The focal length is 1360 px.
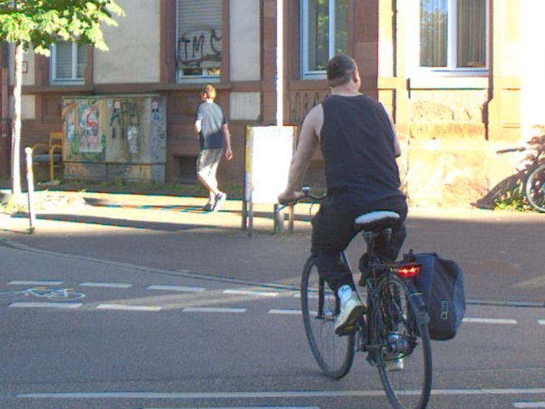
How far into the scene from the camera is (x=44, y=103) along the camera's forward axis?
25459 mm

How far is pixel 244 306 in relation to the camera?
11.6 m

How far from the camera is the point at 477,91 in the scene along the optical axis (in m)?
18.9

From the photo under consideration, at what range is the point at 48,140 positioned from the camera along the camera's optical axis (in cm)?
2540

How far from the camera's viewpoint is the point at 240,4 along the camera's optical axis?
22.2 m

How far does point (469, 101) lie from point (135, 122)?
21.6 feet

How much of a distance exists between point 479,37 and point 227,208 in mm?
4414

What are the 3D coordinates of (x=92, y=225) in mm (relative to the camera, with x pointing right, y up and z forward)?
(-2392, -260, 18096)

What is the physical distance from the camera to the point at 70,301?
11469mm

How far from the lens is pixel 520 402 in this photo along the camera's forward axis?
7325 millimetres

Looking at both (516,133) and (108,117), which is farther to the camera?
(108,117)

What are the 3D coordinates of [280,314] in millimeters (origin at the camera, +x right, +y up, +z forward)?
(65, -835, 10918)

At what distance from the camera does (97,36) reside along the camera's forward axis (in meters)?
20.4

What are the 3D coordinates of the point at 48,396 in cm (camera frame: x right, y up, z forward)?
(-121, -99, 743)

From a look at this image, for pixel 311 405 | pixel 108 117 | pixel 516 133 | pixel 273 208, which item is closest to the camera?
pixel 311 405

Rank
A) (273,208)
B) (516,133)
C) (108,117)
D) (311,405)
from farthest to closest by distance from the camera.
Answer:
(108,117) > (516,133) > (273,208) > (311,405)

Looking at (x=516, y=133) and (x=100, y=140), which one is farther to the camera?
(x=100, y=140)

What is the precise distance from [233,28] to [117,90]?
2953 millimetres

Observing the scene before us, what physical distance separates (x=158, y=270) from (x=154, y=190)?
8.60m

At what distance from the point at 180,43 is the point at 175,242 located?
24.6ft

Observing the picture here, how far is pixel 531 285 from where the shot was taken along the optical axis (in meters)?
13.1

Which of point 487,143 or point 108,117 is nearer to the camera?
point 487,143

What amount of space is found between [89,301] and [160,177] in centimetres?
1161
